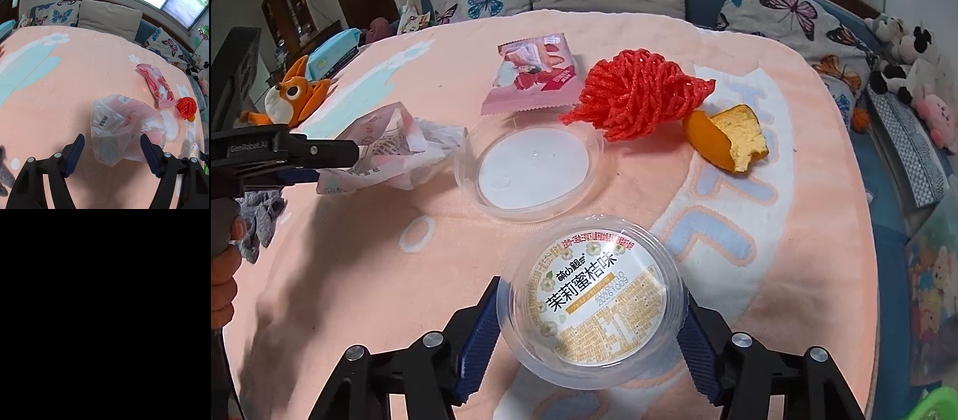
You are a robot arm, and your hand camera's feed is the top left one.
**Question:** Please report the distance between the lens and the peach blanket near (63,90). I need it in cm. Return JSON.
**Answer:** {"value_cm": 16.4}

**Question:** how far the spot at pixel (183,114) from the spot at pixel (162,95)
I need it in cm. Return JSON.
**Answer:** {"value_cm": 8.2}

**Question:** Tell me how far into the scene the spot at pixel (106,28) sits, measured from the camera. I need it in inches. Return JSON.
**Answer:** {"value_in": 28.3}

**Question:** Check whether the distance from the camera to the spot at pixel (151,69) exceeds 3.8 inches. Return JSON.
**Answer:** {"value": true}

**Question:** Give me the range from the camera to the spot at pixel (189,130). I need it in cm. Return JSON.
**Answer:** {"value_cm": 21.2}

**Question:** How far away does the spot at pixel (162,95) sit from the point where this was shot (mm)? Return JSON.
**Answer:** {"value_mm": 181}

